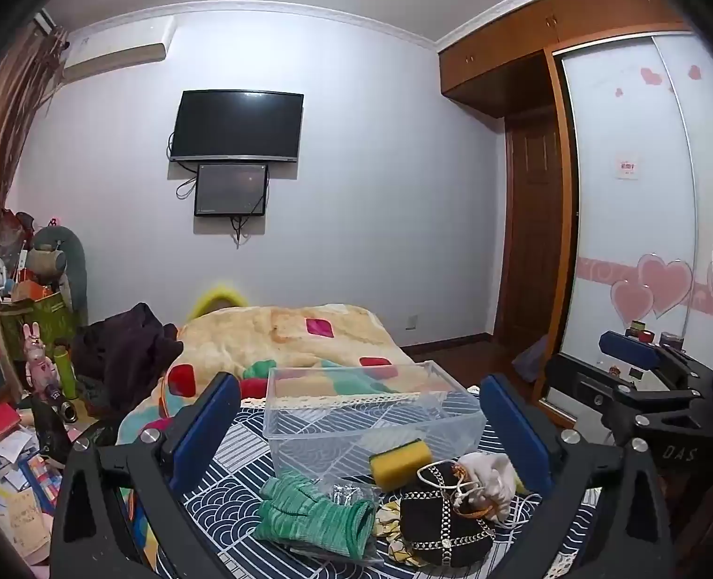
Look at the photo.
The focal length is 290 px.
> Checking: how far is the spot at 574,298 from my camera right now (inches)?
43.1 in
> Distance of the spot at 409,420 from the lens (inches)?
15.5 in
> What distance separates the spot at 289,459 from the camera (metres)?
0.252 m
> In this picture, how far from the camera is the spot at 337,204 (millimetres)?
1672 mm
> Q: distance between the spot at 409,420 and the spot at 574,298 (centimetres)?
120.0 cm
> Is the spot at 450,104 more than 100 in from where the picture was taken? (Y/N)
N
